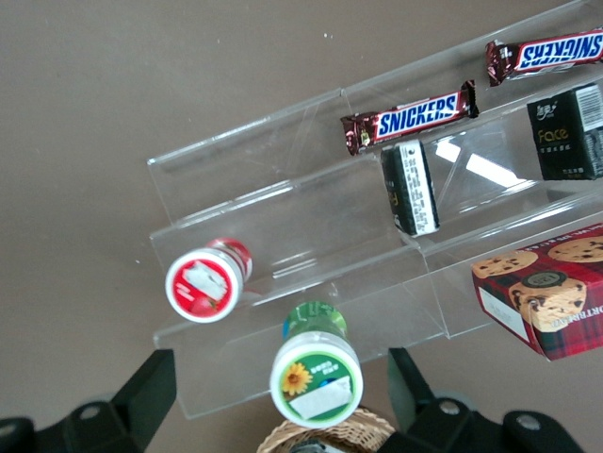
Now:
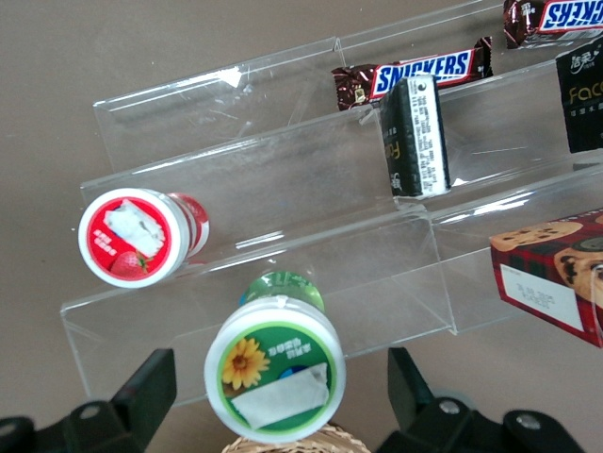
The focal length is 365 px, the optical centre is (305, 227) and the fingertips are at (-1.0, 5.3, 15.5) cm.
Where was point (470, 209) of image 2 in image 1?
[456, 242]
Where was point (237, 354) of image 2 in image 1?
[291, 373]
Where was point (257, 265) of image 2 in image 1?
[294, 295]
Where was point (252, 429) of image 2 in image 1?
[303, 420]
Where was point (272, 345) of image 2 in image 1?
[313, 366]
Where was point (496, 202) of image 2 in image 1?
[476, 235]
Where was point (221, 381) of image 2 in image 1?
[282, 391]
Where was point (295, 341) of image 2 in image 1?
[327, 363]
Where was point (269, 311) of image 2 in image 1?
[309, 345]
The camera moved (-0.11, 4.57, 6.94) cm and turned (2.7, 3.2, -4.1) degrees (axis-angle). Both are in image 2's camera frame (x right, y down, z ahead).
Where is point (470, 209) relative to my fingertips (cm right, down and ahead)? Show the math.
Same point in image 1: (456, 242)
Lens distortion: small
Corrected for the turn = (456, 242) rotated by (-2.7, -3.2, 4.1) degrees = (431, 269)
Parallax in y = 269 - 209 = 60 px
Pixels from centre = 269 - 227 = 42 px
Depth = (focal length · move down - pixels from centre · move ahead) / parallax = (365 · 4.57 - 42 · 6.94) / 60 = (1668.05 - 291.48) / 60 = 1376.57 / 60 = 22.9 cm
Right of the camera = (x - centre x) · depth / focal length = (470 - 305) · 22.9 / 365 = 10.4 cm
Down from the camera = (y - centre y) · depth / focal length = (209 - 227) · 22.9 / 365 = -1.1 cm
From the fingertips = (right, down, depth) - fingertips = (10.4, -1.1, 22.9) - (-1.0, 5.3, 15.5) = (11.4, -6.4, 7.4) cm
Would the fingertips close on that exact spot? no
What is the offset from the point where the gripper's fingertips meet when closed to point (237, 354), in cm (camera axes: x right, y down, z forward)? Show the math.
Same point in image 1: (291, 373)
Lens distortion: small
Corrected for the turn = (291, 373) rotated by (-2.7, -3.2, 4.1) degrees = (259, 392)
Parallax in y = 392 - 354 = 38 px
Pixels from centre = 392 - 227 = 165 px
Depth = (focal length · move down - pixels from centre · move ahead) / parallax = (365 · 4.57 - 165 · 6.94) / 38 = (1668.05 - 1145.1) / 38 = 522.95 / 38 = 13.8 cm
Right of the camera = (x - centre x) · depth / focal length = (237 - 305) · 13.8 / 365 = -2.6 cm
Down from the camera = (y - centre y) · depth / focal length = (354 - 227) · 13.8 / 365 = 4.8 cm
From the fingertips = (right, down, depth) - fingertips = (-2.6, 4.8, 13.8) - (-1.0, 5.3, 15.5) = (-1.6, -0.5, -1.7) cm
Would the fingertips close on that exact spot? yes
